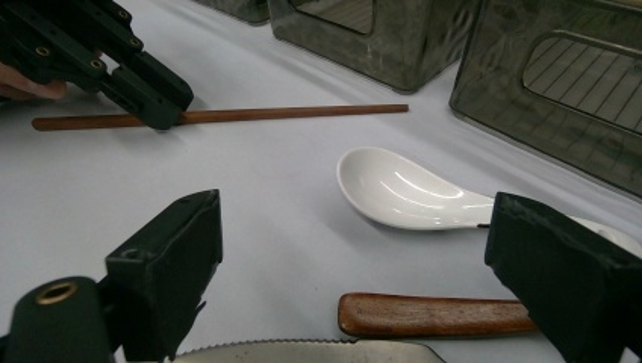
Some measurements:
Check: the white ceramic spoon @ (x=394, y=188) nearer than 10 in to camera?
Yes.
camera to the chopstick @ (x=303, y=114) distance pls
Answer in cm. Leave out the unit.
21.5
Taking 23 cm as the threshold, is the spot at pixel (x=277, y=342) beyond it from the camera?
No.
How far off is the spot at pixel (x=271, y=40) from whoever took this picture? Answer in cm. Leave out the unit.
29.2
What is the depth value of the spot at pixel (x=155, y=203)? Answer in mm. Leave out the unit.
175
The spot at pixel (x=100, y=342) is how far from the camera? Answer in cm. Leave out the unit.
4.8
